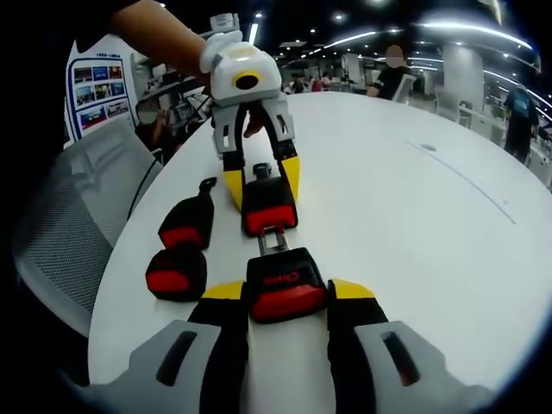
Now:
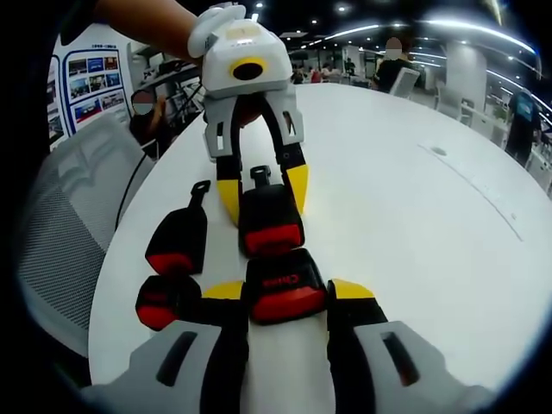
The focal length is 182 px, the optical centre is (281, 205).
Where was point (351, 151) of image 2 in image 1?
[344, 149]
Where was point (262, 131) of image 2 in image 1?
[264, 136]
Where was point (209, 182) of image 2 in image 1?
[215, 178]
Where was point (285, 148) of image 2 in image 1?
[279, 144]
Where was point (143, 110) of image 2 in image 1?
[148, 119]
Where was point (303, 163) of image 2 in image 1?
[295, 155]
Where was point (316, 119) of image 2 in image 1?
[314, 124]
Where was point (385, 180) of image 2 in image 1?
[375, 172]
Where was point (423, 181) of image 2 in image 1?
[411, 172]
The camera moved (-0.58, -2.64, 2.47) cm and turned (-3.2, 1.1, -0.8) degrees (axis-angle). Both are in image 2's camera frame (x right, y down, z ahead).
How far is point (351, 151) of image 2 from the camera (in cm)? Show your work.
In image 1: (344, 149)
Lens distortion: too large to triangulate
Depth by eye ≈ 28.0 cm
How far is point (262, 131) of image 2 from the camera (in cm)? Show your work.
In image 1: (264, 136)
Lens distortion: small
With the camera's turn undone = (264, 136) rotated by (3.2, -1.1, 0.8) degrees = (261, 124)
Disparity in y = 124 - 131 = -7 px, too small to triangulate
Depth by eye ≈ 41.3 cm
